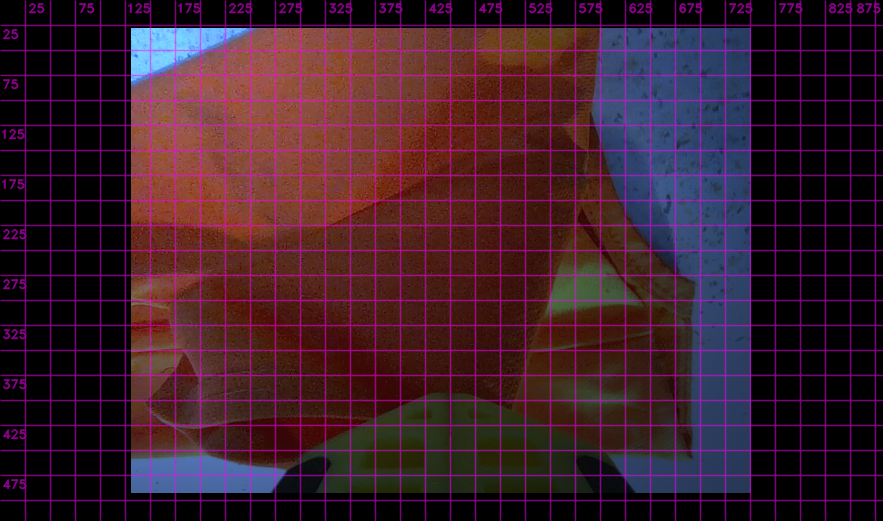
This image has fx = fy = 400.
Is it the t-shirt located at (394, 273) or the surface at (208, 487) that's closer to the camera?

t-shirt located at (394, 273)

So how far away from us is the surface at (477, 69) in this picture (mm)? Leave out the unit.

170

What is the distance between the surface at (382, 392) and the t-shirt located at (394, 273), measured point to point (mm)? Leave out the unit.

52

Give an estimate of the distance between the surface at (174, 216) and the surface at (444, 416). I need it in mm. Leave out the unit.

229

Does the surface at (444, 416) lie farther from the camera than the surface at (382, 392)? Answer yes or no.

No.

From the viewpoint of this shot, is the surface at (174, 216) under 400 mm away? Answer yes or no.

Yes.

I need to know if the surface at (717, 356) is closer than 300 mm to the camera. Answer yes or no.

Yes.

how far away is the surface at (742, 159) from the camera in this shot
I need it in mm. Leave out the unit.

151

